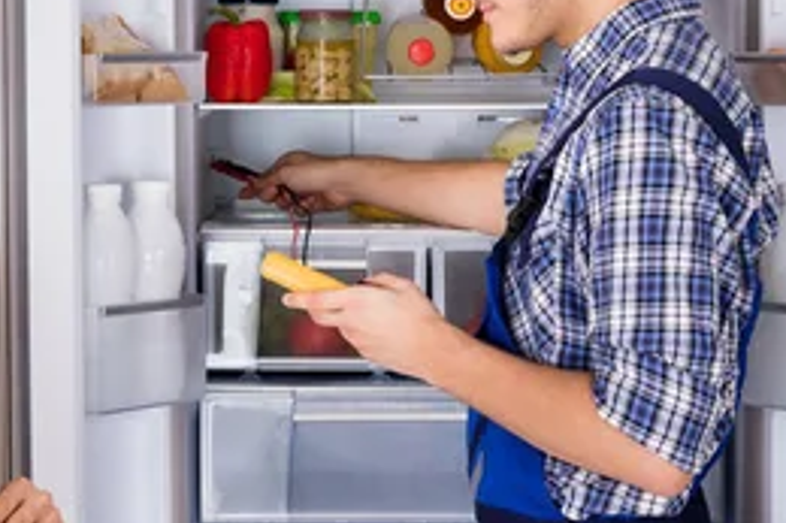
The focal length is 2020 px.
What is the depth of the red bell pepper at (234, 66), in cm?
283.0
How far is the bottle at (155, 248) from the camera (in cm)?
255.3
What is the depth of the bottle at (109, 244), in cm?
251.4
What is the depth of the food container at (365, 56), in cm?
296.7
